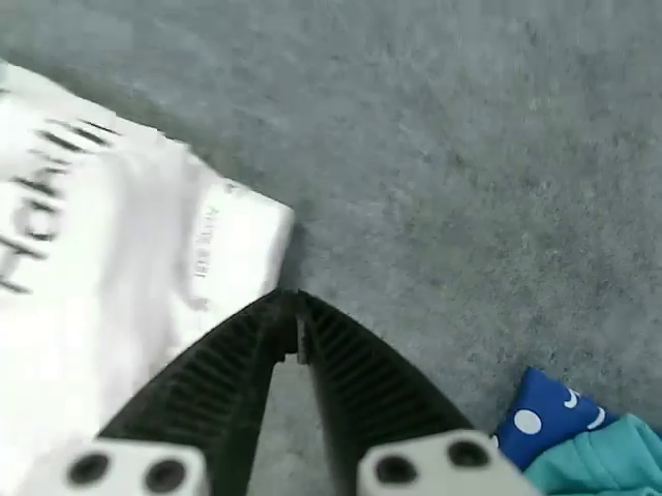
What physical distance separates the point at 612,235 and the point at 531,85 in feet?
0.262

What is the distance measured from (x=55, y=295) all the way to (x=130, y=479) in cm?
11.8

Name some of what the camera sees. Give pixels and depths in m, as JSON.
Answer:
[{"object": "crumpled white shirt", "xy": [94, 259], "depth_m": 0.166}, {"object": "grey table", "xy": [465, 155], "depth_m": 0.202}]

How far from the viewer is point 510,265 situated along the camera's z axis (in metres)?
0.213

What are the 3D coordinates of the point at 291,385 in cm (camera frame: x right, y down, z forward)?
(-1.5, 6.3, 20.6)

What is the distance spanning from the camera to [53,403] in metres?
0.172

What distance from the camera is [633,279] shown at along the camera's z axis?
22.4 cm

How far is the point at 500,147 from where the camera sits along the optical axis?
204 mm

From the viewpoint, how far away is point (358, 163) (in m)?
0.197

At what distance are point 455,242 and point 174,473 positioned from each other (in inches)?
6.31

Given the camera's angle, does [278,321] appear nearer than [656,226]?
Yes

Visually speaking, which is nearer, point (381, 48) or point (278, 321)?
point (278, 321)

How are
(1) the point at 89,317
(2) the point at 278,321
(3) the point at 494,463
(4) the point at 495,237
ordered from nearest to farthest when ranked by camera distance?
(3) the point at 494,463 < (2) the point at 278,321 < (1) the point at 89,317 < (4) the point at 495,237

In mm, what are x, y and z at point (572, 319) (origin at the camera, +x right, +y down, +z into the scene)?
(116, 36, 222)

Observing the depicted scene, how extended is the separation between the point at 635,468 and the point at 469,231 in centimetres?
11.3

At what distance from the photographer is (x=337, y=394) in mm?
97

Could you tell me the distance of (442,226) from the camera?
206 mm

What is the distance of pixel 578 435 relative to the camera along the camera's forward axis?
0.669ft
